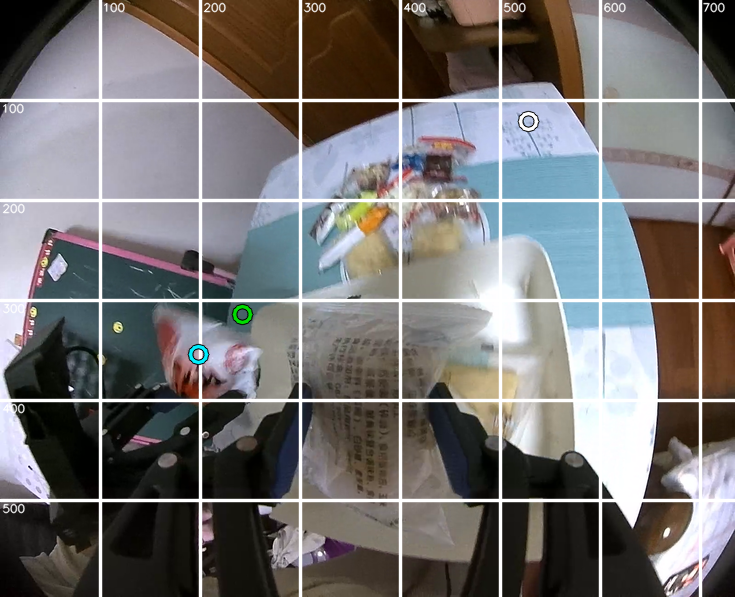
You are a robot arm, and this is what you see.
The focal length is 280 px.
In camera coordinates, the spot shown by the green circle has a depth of 49.2cm.
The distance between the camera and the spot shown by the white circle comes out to 29.3cm.
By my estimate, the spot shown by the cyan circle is 15.2cm from the camera.
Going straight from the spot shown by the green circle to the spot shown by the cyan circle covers 36.4cm.
